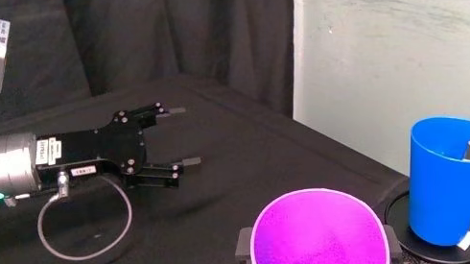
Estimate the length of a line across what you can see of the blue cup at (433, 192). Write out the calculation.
Physical span ≈ 9.6 cm
Edge pixels: (415, 233), (468, 120)
Apparent span = √((468 - 415)² + (233 - 120)²) = 125 px
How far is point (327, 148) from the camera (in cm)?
59.6
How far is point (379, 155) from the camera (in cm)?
95.8
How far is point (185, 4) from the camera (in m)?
0.839
